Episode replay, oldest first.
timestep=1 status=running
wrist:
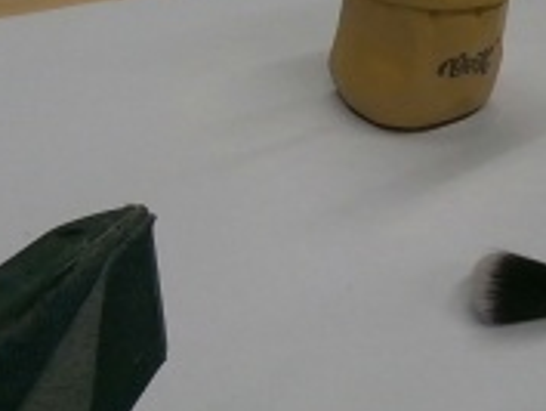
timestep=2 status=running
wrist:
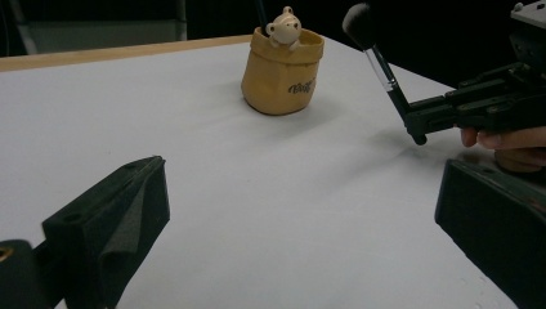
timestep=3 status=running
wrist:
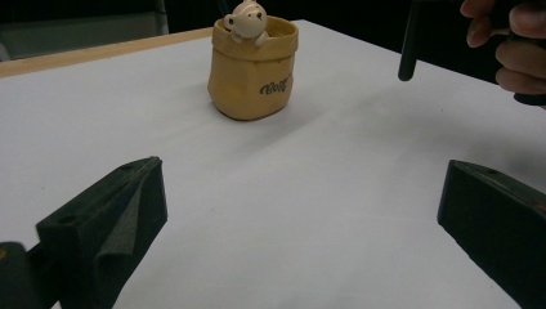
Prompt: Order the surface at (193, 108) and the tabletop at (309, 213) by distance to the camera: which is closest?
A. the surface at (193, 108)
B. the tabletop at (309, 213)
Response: B. the tabletop at (309, 213)

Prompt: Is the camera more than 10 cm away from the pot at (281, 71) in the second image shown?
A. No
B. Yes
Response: B. Yes

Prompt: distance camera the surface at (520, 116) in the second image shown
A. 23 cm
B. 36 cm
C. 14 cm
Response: A. 23 cm

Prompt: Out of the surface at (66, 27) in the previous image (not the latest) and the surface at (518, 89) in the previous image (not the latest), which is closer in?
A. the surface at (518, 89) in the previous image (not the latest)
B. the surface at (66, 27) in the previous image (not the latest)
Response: A. the surface at (518, 89) in the previous image (not the latest)

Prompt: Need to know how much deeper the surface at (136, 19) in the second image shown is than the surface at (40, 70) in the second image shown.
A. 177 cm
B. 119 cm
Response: B. 119 cm

